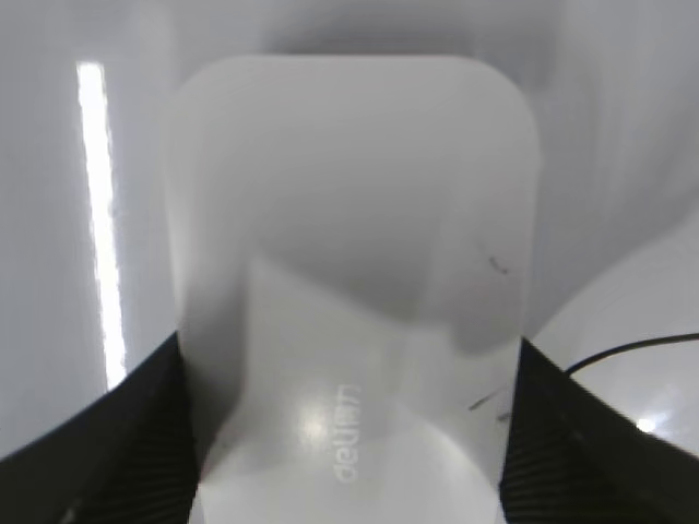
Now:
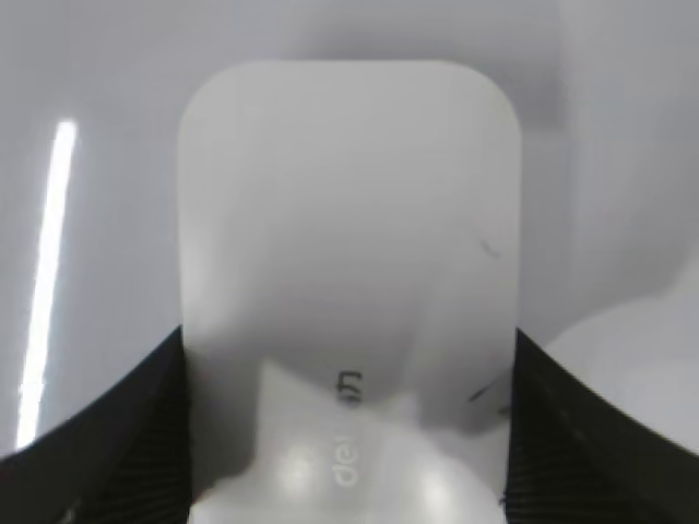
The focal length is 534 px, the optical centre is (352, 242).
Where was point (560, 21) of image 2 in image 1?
out of view
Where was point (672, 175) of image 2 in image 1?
[674, 70]
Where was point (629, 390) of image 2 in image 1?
[634, 322]
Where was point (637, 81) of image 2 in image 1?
out of view
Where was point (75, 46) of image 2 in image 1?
out of view
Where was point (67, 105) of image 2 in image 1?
out of view
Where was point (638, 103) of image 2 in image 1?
out of view
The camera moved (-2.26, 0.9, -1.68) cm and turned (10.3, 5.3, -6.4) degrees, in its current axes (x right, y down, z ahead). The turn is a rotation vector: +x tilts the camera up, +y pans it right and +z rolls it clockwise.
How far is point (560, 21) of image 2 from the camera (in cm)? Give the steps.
In image 1: out of view, so can't triangulate
Depth ≈ 12.2 cm
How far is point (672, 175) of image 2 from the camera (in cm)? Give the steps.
In image 1: (674, 70)
Lens distortion: small
With the camera's turn undone = (674, 70) rotated by (-10.3, -5.3, 6.4) degrees = (611, 208)
Disparity in x = 611 - 672 = -61 px
Pixels from centre = 611 - 352 = 259 px
Depth = (focal length * move right - pixels from centre * move ahead) / disparity = (534 * (-2.26) - 259 * (-1.68)) / (-61) = (-1206.84 - (-435.12)) / (-61) = -771.72 / (-61) = 12.7 cm
